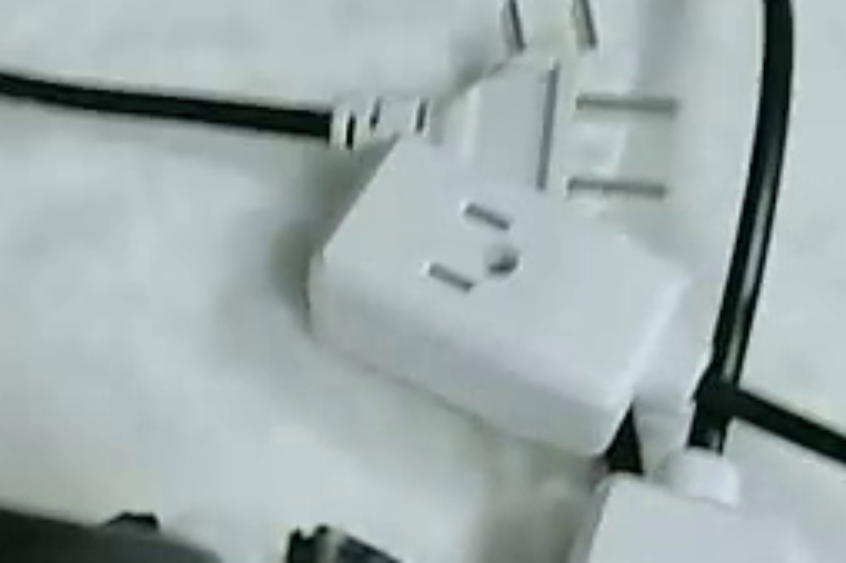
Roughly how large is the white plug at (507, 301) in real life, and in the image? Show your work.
Actual size ≈ 4.8 cm
Endpoints: (341, 221), (647, 369)
Size in the image = √((647 - 341)² + (369 - 221)²) = 340 px
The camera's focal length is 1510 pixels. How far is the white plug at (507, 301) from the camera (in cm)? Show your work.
Distance = focal length · actual size / size in the image = 1510 · 4.8 / 340 = 21.3 cm
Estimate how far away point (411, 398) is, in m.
0.229
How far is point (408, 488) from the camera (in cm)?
22.2
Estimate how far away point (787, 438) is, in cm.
21.9
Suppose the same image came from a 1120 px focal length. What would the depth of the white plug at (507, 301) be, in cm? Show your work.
Distance = focal length · actual size / size in the image = 1120 · 4.8 / 340 = 15.8 cm
